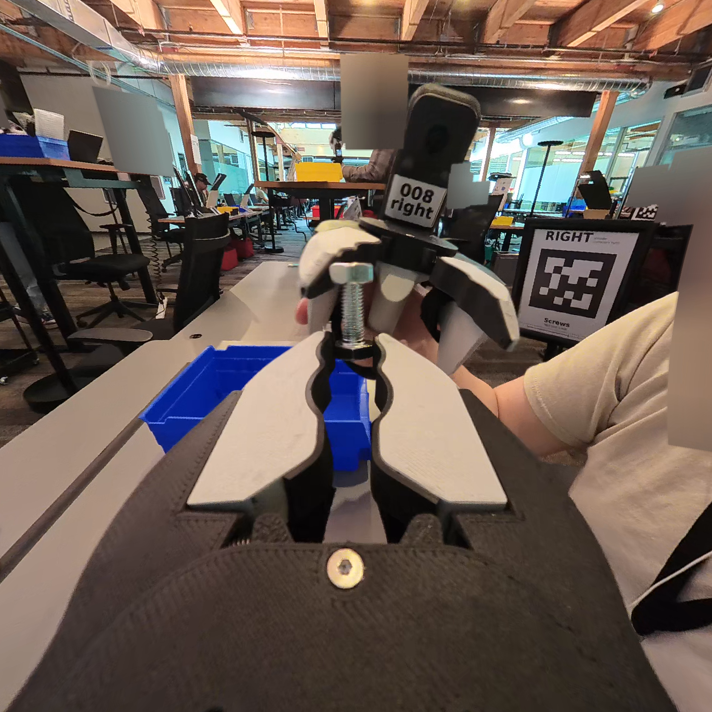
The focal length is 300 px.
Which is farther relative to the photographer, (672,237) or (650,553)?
(672,237)

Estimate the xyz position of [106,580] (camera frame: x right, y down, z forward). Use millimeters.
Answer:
(-43, 38, 52)

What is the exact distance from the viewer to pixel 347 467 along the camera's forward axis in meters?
0.43

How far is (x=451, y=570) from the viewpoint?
50mm

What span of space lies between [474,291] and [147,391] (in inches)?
26.12

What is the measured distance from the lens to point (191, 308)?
1.22m

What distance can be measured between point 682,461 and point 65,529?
63.3cm

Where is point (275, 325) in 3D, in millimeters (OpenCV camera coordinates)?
(-267, -100, 1010)

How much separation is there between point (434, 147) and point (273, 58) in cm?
634.3

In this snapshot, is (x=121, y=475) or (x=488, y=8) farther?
(x=488, y=8)

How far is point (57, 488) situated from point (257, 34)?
6266 mm

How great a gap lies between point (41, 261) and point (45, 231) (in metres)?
0.38

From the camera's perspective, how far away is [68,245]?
2243 millimetres

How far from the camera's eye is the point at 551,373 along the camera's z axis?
35.6cm

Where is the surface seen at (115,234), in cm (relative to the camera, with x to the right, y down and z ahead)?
(-209.0, -105.4, 264.3)

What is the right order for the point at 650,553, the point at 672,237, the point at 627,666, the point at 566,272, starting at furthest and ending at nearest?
the point at 672,237 > the point at 566,272 > the point at 650,553 > the point at 627,666

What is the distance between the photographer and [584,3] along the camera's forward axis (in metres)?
4.29

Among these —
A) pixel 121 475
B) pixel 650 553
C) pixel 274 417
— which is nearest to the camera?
pixel 274 417

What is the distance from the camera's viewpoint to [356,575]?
5.1 cm

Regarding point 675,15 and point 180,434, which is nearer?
point 180,434

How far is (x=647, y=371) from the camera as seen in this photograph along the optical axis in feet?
0.95

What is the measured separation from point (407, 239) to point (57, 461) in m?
0.58

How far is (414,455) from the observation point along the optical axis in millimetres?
73
